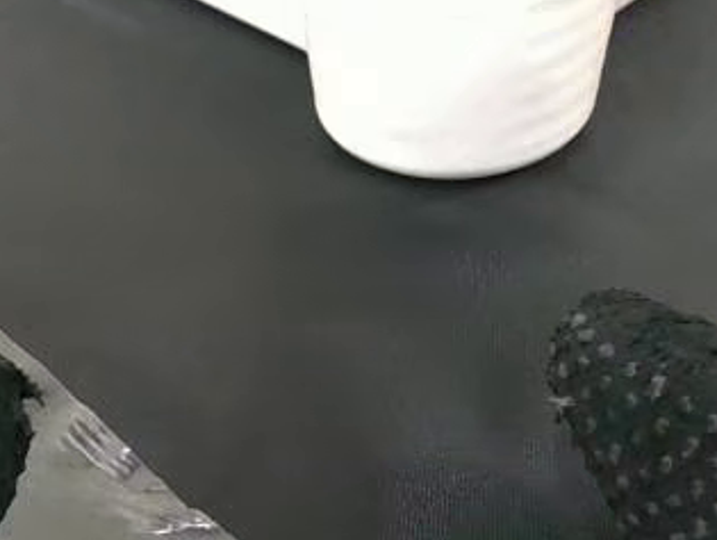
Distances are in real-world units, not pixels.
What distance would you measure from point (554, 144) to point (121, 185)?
0.087 metres

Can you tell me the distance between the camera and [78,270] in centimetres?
17.1

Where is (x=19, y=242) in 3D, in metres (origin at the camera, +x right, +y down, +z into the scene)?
(-0.068, -0.006, 0.178)

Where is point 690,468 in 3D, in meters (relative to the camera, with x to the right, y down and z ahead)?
(0.027, 0.017, 0.081)

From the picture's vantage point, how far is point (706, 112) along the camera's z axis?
7.52 inches

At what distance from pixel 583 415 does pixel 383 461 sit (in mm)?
42

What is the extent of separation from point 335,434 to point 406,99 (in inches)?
2.55

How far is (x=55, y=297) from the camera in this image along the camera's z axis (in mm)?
166

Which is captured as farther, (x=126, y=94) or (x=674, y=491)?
(x=126, y=94)

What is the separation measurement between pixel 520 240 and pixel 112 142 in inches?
3.60

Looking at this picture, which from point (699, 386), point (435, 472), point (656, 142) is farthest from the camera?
point (656, 142)

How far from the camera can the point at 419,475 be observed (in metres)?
0.133

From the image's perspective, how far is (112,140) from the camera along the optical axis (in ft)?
0.659

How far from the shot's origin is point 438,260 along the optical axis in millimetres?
166

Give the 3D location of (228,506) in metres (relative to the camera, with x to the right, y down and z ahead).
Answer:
(-0.019, 0.034, 0.131)

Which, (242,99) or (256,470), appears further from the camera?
(242,99)

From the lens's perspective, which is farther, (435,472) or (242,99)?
(242,99)

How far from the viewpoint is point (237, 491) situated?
0.435 ft

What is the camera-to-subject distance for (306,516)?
12.9 cm

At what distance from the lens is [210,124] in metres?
0.202

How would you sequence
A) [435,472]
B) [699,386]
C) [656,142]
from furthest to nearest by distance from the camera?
1. [656,142]
2. [435,472]
3. [699,386]

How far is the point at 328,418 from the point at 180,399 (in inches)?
0.95

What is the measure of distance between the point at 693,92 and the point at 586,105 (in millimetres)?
27
